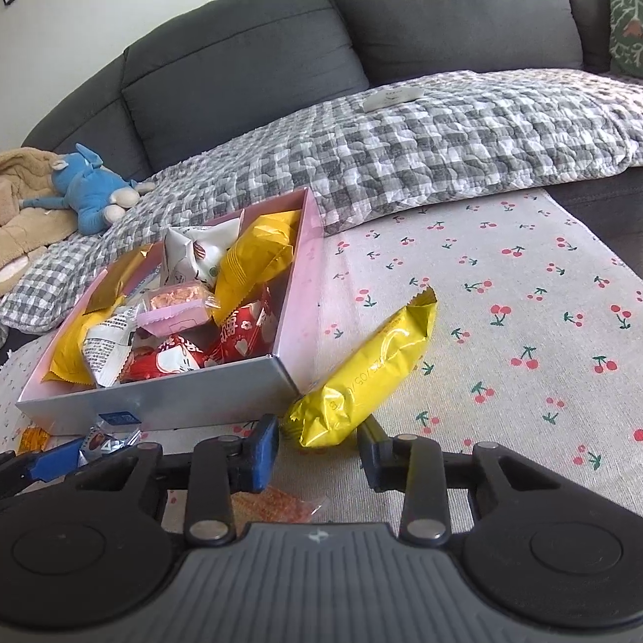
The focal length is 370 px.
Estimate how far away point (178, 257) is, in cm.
24.1
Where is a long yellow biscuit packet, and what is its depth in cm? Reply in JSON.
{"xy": [370, 367], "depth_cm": 13.5}
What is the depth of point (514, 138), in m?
0.273
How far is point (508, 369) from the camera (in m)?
0.165
